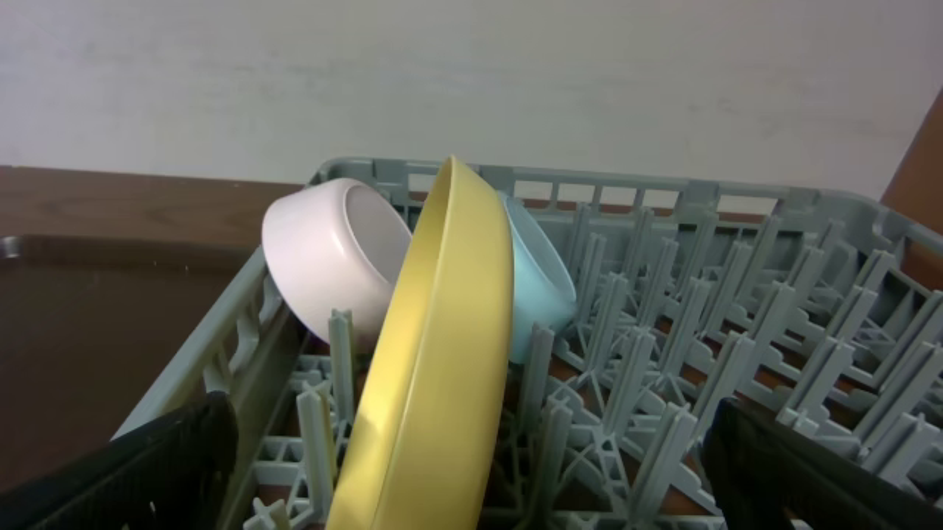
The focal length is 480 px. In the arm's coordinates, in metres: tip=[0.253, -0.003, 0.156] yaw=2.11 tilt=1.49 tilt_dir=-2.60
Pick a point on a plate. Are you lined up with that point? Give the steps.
Plate: pixel (441, 339)
Spot straight below the gripper: (466, 438)
Error right in the image ≈ -0.004 m
Error up in the image ≈ 0.006 m
Image right, in the arm's axes = (cos(yaw), sin(yaw)) = (cos(2.11), sin(2.11)) = (-0.513, 0.858)
Image up, in the arm's axes = (-sin(yaw), cos(yaw)) = (-0.858, -0.513)
Move = error right * image right + error up * image up = -0.004 * (-0.513, 0.858) + 0.006 * (-0.858, -0.513) = (-0.003, -0.007) m
Target = tip + move = (0.253, -0.003) + (-0.003, -0.007) = (0.250, -0.010) m
Length of the move = sqrt((-0.003)^2 + (-0.007)^2) = 0.008 m
Lined up (within 0.02 m)? 0.008 < 0.02, so yes
